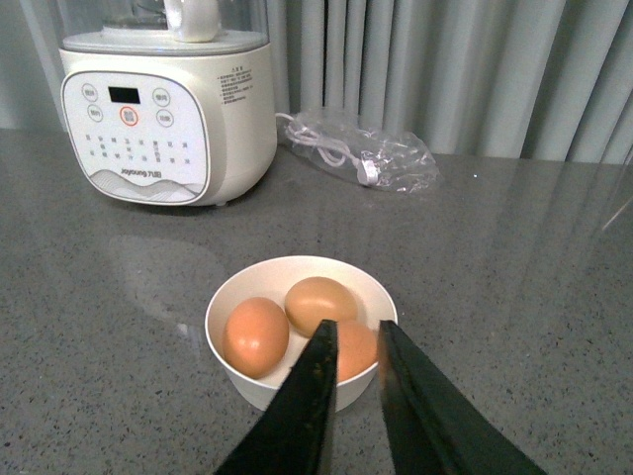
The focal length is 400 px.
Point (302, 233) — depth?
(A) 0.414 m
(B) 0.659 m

(A) 0.414 m

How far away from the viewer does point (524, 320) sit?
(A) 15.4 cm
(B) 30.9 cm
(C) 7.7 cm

(B) 30.9 cm

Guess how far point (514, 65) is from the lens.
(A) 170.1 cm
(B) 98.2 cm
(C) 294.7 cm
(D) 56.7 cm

(D) 56.7 cm

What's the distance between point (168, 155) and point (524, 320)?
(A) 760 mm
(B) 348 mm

(B) 348 mm

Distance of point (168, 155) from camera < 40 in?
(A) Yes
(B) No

(A) Yes

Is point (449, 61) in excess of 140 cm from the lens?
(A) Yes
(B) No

(B) No

